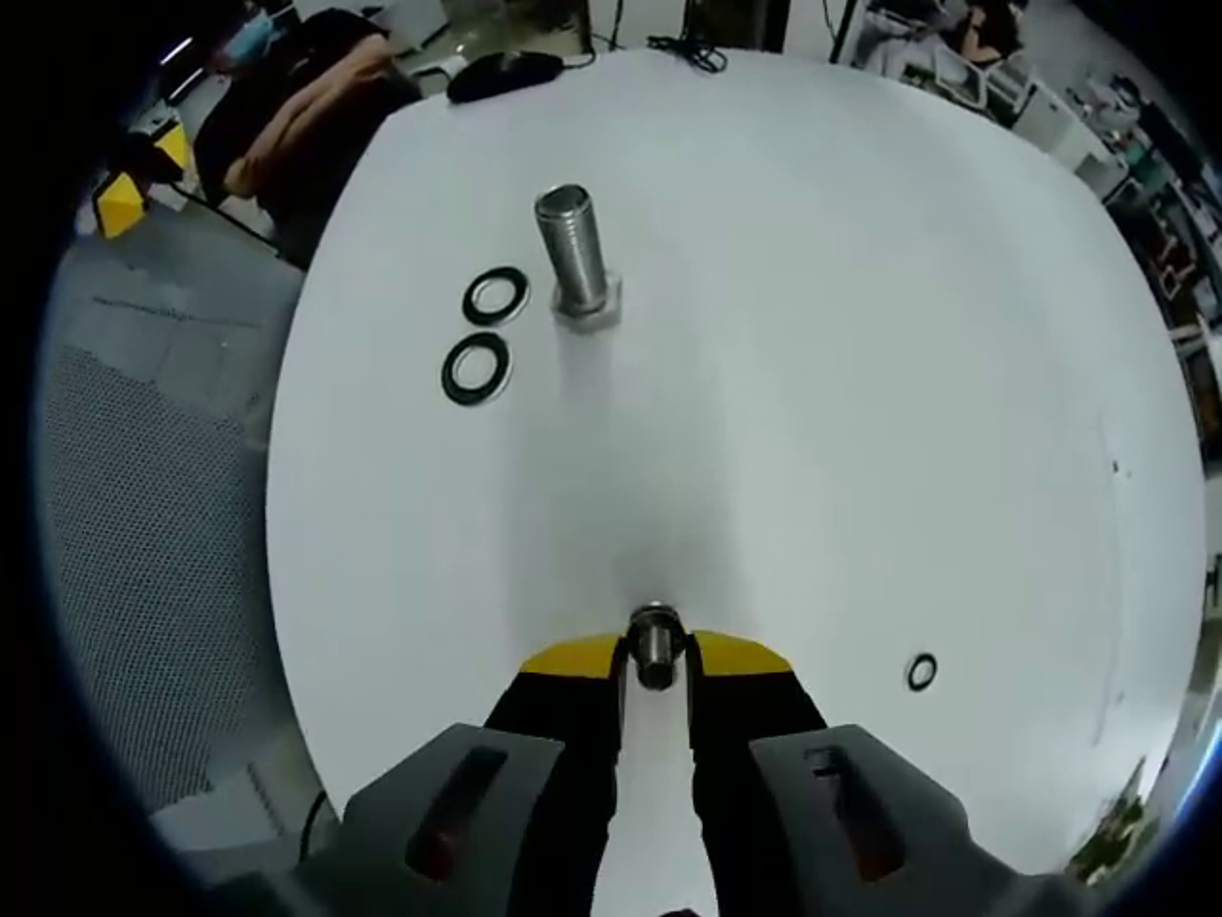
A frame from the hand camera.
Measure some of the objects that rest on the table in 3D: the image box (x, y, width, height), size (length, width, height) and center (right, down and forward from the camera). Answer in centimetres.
silver metal bolt: [535, 185, 84, 146], [2.7, 2.1, 6.8], [-1.3, -7.1, 14.3] cm

